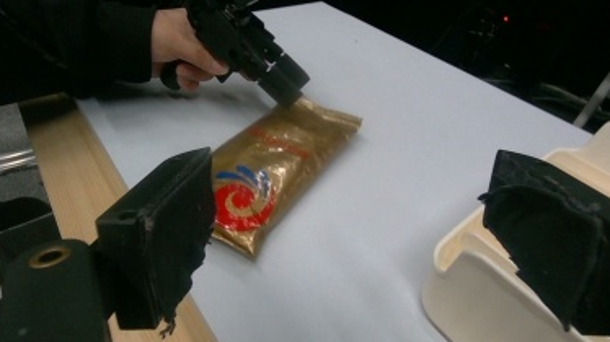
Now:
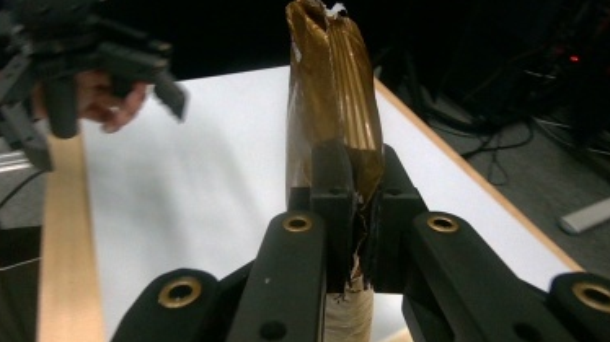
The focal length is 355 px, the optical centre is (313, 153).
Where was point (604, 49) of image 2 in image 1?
[530, 6]
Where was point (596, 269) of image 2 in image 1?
hidden
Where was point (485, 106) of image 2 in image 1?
hidden
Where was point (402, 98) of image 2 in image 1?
hidden
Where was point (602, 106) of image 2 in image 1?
[540, 54]
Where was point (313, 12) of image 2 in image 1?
moved
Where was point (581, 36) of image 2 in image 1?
out of view
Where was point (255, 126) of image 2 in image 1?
hidden
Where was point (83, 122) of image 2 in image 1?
hidden
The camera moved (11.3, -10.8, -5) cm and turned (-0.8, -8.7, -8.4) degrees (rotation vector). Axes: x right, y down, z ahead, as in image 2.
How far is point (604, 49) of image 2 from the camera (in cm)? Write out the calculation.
Match in image 1: (530, 6)
Lens distortion: small
Corrected for the turn = (530, 6) rotated by (0.8, 8.7, 8.4) degrees = (637, 24)
Disparity in x = 637 - 604 = 33 px
Pixels from centre = 637 - 313 = 324 px
Depth = (focal length * move right - pixels from centre * move ahead) / disparity = (355 * 11.3 - 324 * (-5)) / 33 = (4011.5 - (-1620)) / 33 = 5631.5 / 33 = 170.7 cm
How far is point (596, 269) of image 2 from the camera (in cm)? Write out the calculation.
Match in image 1: hidden, so can't triangulate
Depth by eye ≈ 124.4 cm
